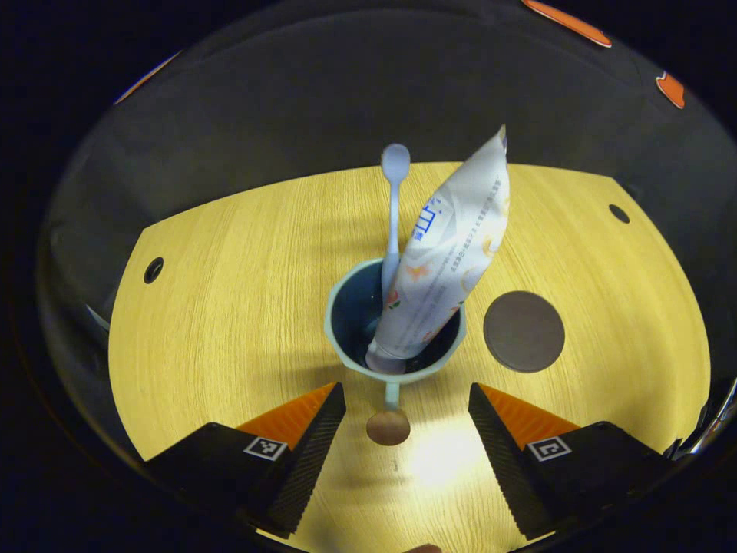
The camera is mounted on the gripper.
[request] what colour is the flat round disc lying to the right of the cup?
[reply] it's a dark brownish grey.
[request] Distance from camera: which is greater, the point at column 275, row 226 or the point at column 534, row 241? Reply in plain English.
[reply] The point at column 275, row 226.
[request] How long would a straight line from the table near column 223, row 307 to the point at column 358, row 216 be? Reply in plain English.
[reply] The distance is about 23.6 cm.
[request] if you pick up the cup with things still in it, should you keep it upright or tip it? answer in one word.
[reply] upright
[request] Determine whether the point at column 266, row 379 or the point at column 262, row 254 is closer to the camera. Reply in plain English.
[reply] The nearer one is the point at column 266, row 379.
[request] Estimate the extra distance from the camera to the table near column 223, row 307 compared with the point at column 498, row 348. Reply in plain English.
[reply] Roughly 7.2 cm.
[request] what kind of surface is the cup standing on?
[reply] a light wood-grain tabletop
